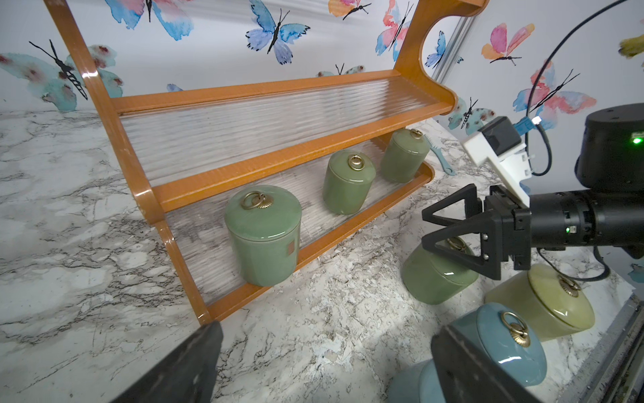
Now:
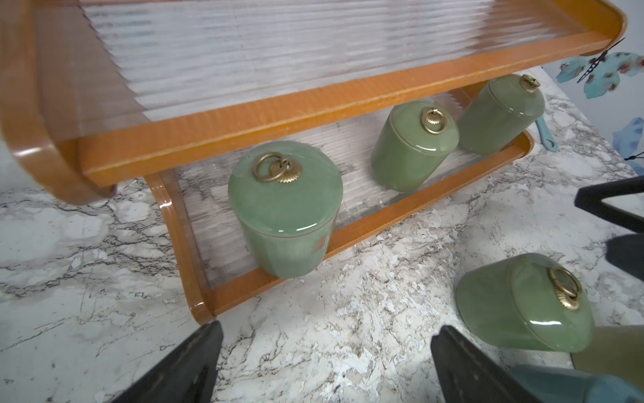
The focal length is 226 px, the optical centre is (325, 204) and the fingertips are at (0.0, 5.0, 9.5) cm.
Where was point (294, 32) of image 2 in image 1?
[254, 116]
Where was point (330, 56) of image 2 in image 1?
[284, 131]
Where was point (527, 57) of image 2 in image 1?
[410, 118]
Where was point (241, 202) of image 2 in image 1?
[235, 224]
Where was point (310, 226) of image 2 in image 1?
[282, 232]
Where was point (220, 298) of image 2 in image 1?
[217, 310]
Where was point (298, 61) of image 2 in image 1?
[259, 136]
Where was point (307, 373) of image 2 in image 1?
[293, 360]
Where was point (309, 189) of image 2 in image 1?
[278, 211]
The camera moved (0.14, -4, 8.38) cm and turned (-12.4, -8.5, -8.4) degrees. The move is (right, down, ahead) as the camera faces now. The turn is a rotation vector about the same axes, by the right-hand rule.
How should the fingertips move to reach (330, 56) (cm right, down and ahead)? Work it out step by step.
Match in image 1: (284, 131)
Lens distortion: small, but non-square pixels can throw off triangulation
Estimated depth: about 15.6 cm
Right of the camera: about 0.4 cm
Down from the camera: about -9.6 cm
From the fingertips = (right, down, depth) - fingertips = (0.4, -9.6, 15.6) - (0.0, 5.0, 9.5) = (0.4, -14.6, 6.1) cm
Is that point where the fingertips would close? no
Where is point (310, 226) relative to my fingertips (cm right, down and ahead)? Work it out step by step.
Match in image 1: (282, 232)
Lens distortion: small
With the camera's turn undone = (282, 232) rotated by (12.4, 8.5, 8.4) degrees = (316, 179)
Shift in y = 179 - 226 = -47 px
Pixels from centre = 179 - 204 = -25 px
Depth = (focal length * move down - pixels from centre * move ahead) / shift = (226 * (-4) - (-25) * 8.38) / (-47) = (-904 - (-209.5)) / (-47) = -694.5 / (-47) = 14.8 cm
Right of the camera: about -0.9 cm
Down from the camera: about 1.3 cm
From the fingertips = (right, down, depth) - fingertips = (-0.9, 1.3, 14.8) - (0.0, 5.0, 9.5) = (-0.9, -3.7, 5.3) cm
Is that point where the fingertips would close? no
